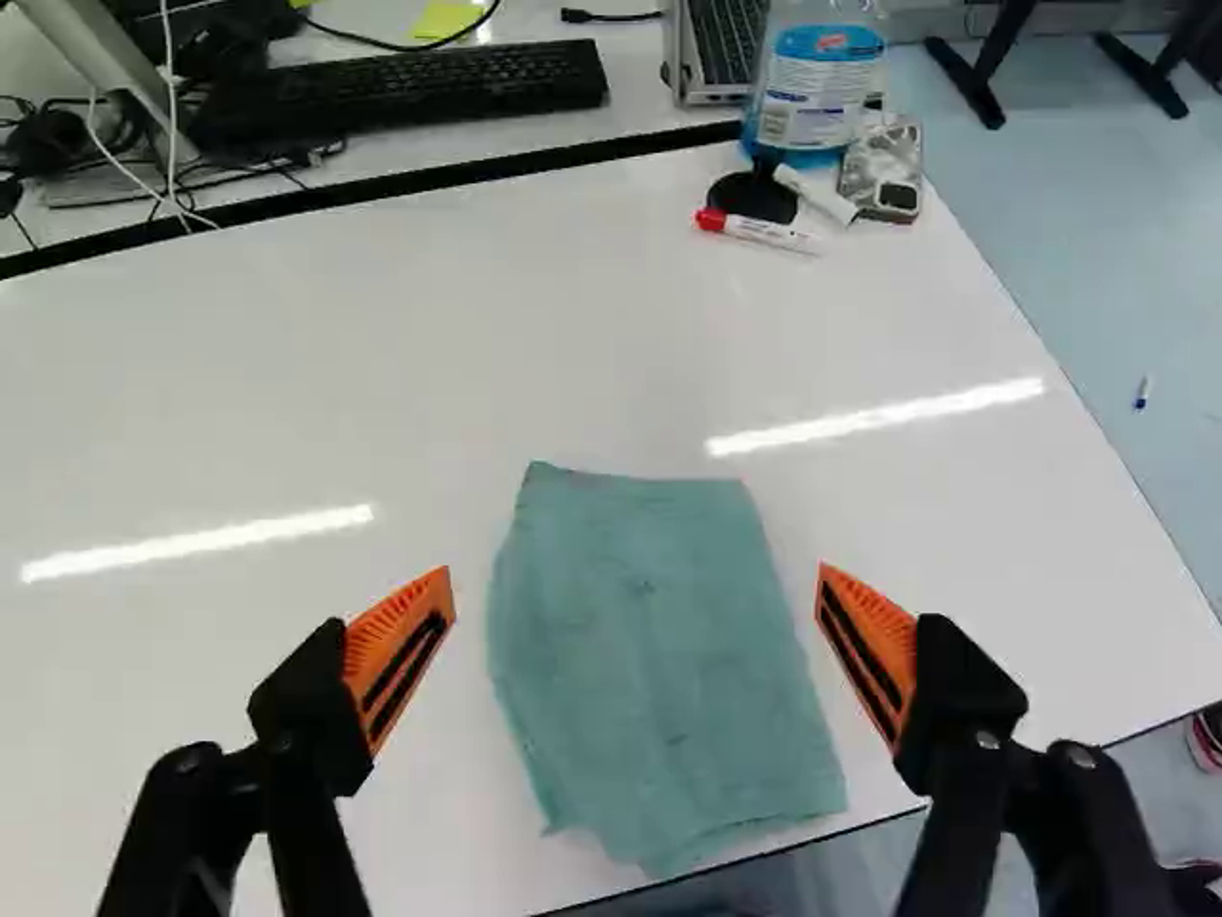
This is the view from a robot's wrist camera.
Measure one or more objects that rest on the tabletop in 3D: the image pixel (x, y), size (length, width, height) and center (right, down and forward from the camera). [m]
1. teal cloth: [648, 665]; [0.224, 0.182, 0.036]; [0.021, 0.109, 0.273] m

